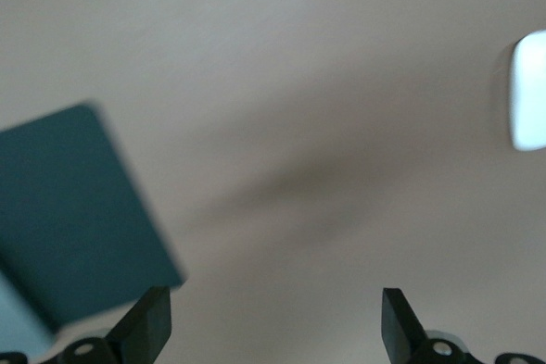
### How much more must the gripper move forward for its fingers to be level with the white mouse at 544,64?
Approx. 0.176 metres.

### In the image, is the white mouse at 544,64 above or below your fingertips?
The white mouse at 544,64 appears above the fingertips in the image.

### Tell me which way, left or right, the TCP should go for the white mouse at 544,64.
Right, as far as I can tell.

